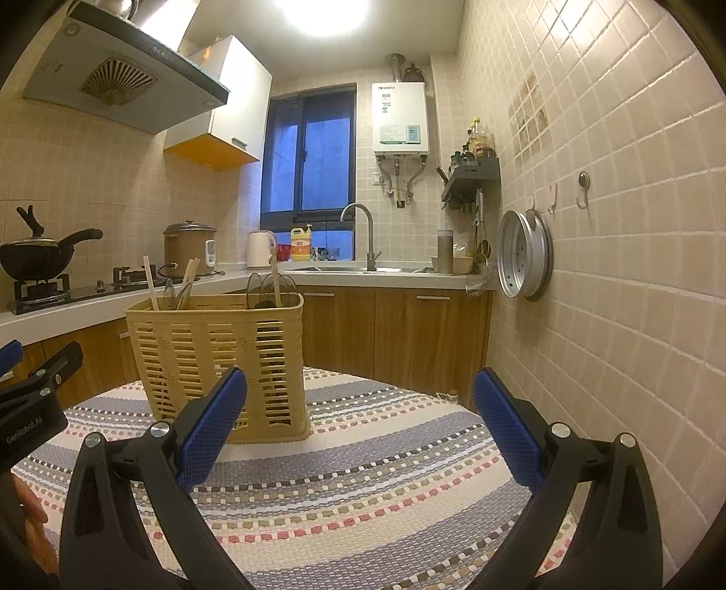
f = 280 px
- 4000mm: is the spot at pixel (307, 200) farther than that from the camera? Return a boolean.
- false
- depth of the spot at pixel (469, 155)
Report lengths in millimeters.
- 990mm
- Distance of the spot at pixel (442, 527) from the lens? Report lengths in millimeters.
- 155mm
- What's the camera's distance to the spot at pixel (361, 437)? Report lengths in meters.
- 0.277m
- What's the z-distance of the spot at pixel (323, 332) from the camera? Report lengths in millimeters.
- 1275mm
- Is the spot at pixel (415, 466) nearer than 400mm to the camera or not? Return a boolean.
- true
